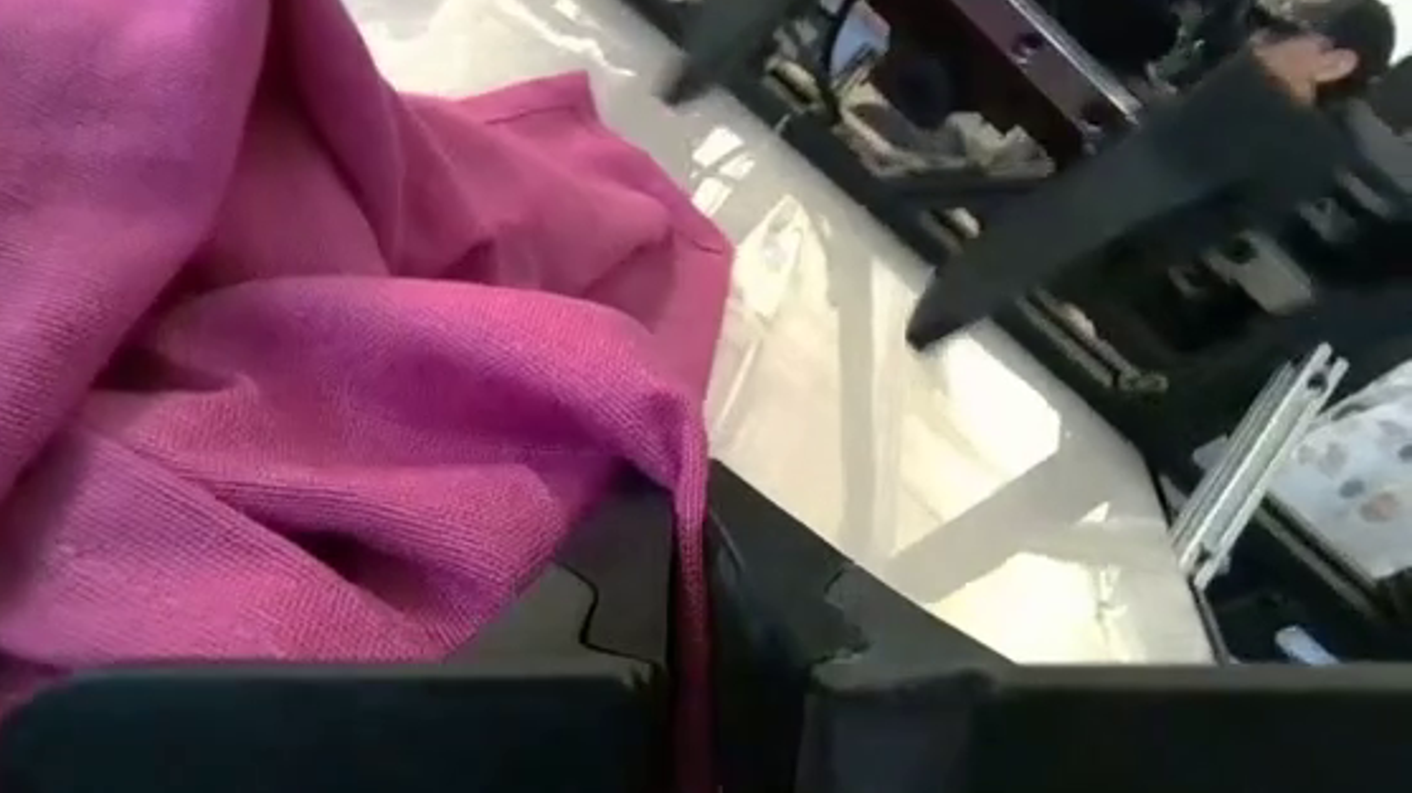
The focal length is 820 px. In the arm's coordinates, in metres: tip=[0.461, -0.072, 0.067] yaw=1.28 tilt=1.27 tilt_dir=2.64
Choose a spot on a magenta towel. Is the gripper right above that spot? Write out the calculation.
Magenta towel: at (254, 325)
Where the gripper would land: (419, 731)
Offset right in the picture ≈ -0.057 m
Offset up in the picture ≈ 0.017 m
Picture right, in the arm's axes = (cos(yaw), sin(yaw)) = (cos(1.28), sin(1.28)) = (0.287, 0.958)
Picture up, in the arm's axes = (-sin(yaw), cos(yaw)) = (-0.958, 0.287)
Move = offset right × picture right + offset up × picture up = -0.057 × (0.287, 0.958) + 0.017 × (-0.958, 0.287) = (-0.033, -0.050) m
Target = tip + move = (0.461, -0.072) + (-0.033, -0.050) = (0.428, -0.122) m
Length of the move = √((-0.033)² + (-0.050)²) = 0.060 m
Lined up (within 0.02 m)? 0.060 ≥ 0.02, so no
